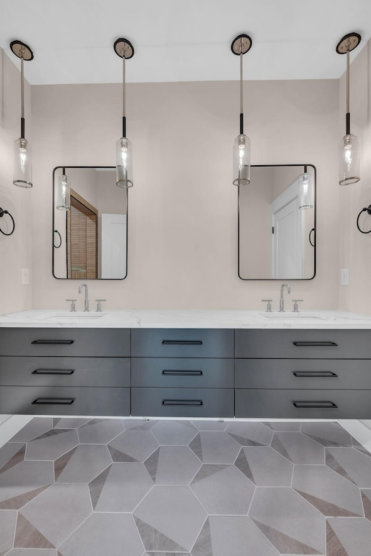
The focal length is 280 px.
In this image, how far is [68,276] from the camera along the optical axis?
217cm

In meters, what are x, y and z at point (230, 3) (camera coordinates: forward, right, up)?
(1.62, 0.25, 1.57)

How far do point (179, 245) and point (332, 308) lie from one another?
50.8 inches

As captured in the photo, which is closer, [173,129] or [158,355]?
[158,355]

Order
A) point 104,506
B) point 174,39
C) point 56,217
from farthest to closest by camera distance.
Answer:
point 56,217 → point 174,39 → point 104,506

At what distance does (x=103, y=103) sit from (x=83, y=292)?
1.50 meters

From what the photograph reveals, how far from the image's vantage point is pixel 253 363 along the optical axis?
59.1 inches

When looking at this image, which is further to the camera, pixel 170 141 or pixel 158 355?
pixel 170 141

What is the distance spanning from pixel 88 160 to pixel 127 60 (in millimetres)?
739

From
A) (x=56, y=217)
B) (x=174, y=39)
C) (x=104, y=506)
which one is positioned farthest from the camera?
(x=56, y=217)

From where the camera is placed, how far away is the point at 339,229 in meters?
2.15

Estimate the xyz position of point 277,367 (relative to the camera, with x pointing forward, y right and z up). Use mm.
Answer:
(1504, 499, -491)

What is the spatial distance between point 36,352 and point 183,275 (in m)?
1.14

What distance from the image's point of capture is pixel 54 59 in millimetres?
1978

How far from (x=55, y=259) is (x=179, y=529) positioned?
1.88 meters

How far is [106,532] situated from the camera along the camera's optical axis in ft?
3.80

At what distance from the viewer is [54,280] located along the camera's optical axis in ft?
7.17

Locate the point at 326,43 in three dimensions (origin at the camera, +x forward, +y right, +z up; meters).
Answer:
(1.88, 0.93, 1.55)

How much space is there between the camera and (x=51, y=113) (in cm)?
220

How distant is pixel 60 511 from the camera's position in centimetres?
125

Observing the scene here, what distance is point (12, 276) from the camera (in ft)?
6.41

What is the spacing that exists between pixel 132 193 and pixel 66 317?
3.49 ft

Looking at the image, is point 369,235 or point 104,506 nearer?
point 104,506
